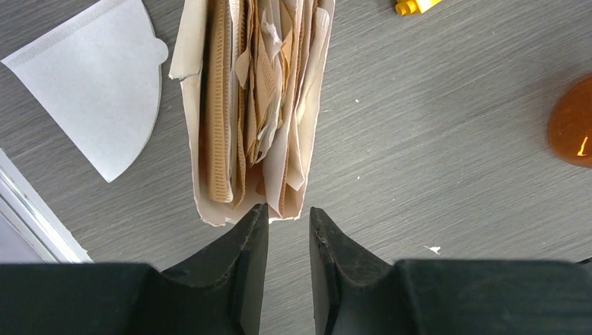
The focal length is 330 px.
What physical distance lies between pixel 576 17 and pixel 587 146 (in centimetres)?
11.3

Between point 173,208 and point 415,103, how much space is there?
24.1cm

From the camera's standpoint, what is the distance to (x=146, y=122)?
274mm

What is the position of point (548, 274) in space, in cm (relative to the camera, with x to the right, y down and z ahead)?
(2.6, 1.1, 3.3)

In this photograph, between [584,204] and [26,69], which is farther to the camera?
[584,204]

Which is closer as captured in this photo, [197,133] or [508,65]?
[197,133]

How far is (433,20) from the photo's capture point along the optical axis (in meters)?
0.274

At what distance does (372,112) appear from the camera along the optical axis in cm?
29.5

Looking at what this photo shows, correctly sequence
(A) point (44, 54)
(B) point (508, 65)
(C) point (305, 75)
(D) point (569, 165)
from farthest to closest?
(D) point (569, 165)
(B) point (508, 65)
(A) point (44, 54)
(C) point (305, 75)

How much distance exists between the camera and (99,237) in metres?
0.308

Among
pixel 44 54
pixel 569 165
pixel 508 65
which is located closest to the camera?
pixel 44 54

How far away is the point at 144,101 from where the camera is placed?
26.8cm

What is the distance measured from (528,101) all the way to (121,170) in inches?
14.86

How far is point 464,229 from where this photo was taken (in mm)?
352

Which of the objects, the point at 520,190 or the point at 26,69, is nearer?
the point at 26,69

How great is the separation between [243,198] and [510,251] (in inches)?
13.62

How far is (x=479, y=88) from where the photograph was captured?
11.77 inches

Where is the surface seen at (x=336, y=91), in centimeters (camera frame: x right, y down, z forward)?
(3.5, -6.5, 28.5)

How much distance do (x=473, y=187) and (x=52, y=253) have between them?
1.384 feet

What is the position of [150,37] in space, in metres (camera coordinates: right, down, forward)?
(-0.112, -0.100, 0.252)

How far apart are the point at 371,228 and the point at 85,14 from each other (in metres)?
0.309

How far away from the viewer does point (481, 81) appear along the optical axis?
0.297 metres

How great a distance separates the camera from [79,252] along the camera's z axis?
1.021 ft
